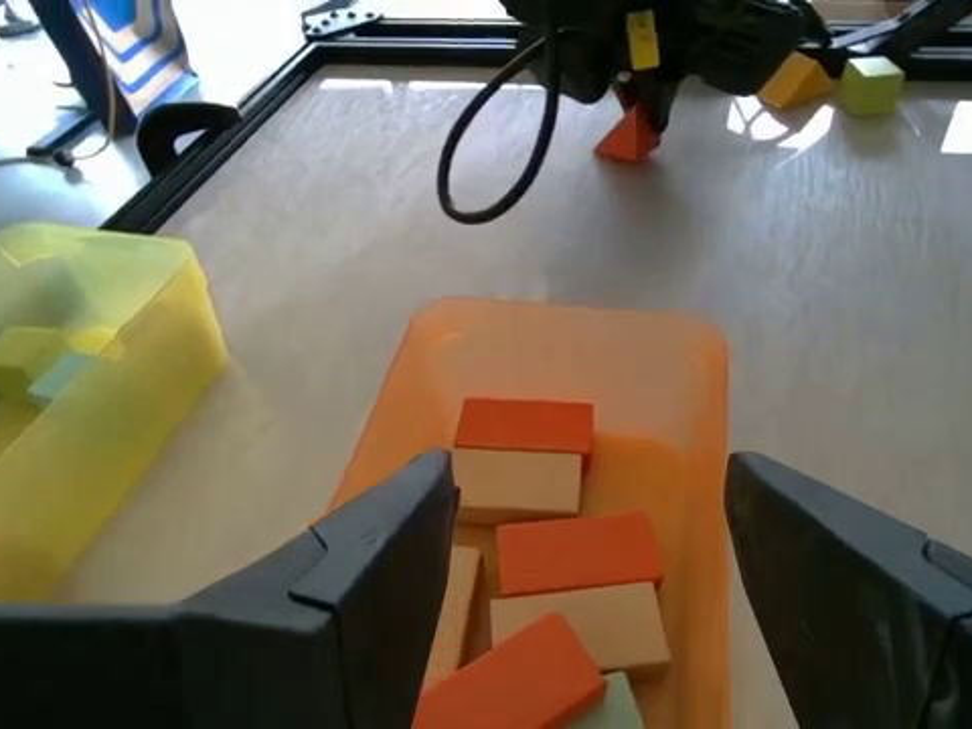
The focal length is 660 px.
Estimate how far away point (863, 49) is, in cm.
50.4
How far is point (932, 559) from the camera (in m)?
0.068
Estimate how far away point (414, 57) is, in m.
0.611
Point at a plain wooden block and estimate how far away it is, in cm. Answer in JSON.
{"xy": [517, 484], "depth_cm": 27.0}
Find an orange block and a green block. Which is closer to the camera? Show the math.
Orange block: at (561, 555), depth ≈ 24.6 cm
Green block: at (873, 77), depth ≈ 46.4 cm
Compare the depths: 24.6 < 46.4
Answer: orange block
